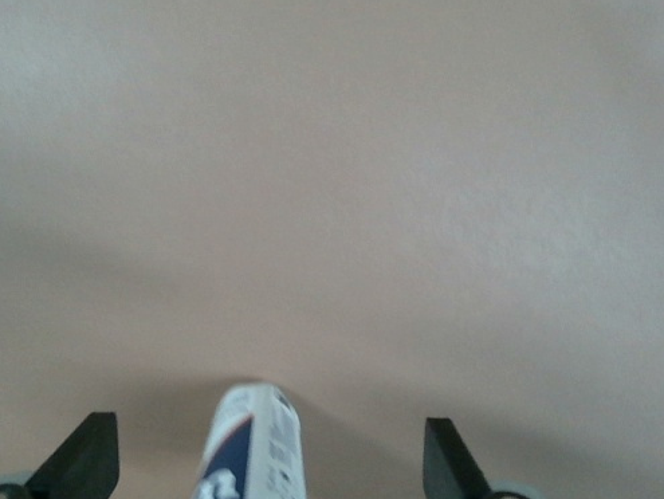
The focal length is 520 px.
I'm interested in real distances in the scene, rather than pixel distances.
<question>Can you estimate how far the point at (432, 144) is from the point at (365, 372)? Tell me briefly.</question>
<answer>That's roughly 214 millimetres.</answer>
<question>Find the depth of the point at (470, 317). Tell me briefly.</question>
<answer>I'd estimate 485 millimetres.</answer>
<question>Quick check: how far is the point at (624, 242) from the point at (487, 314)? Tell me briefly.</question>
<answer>Somewhere around 144 millimetres.</answer>
